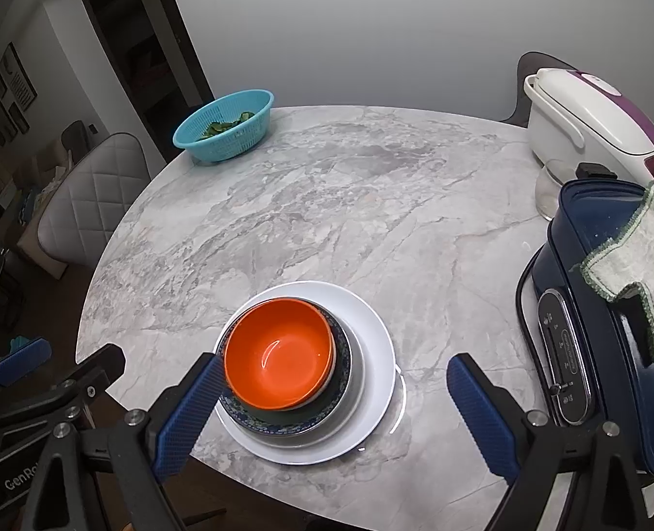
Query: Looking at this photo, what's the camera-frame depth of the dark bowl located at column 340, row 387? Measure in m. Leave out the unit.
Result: 0.259
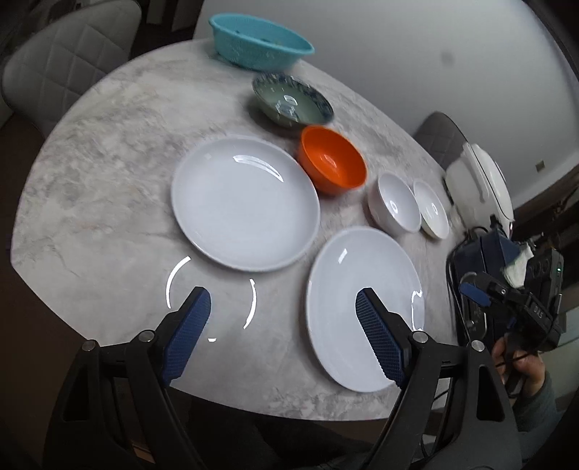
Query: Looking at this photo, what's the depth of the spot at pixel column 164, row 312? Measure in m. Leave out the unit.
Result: 0.178
